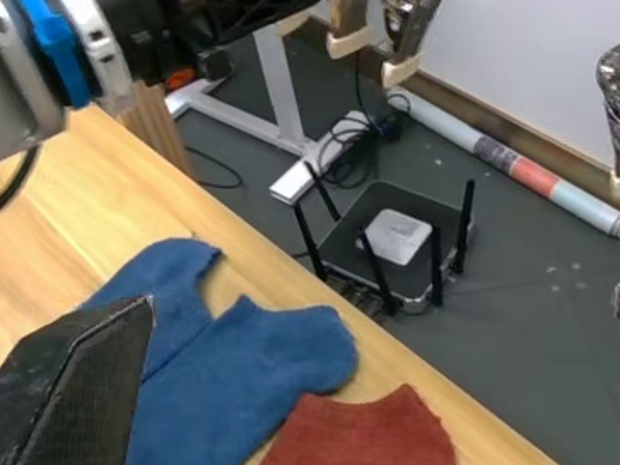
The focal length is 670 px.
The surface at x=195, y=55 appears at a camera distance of 267 millimeters.
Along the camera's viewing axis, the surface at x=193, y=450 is 378 millimeters out.
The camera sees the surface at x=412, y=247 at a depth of 1206 millimeters.
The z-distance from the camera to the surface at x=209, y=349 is 418 millimeters.
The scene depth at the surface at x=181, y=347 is 424 millimeters.
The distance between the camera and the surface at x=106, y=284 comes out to 463 millimeters.
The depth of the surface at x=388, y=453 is 360 millimeters.
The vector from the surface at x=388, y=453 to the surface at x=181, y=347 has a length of 147 millimeters.
